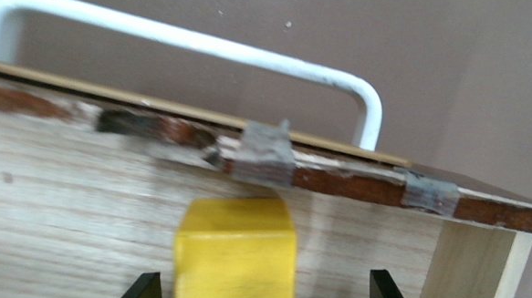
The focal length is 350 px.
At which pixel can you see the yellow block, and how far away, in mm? (234,269), 141 mm
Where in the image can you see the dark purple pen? dark purple pen not visible
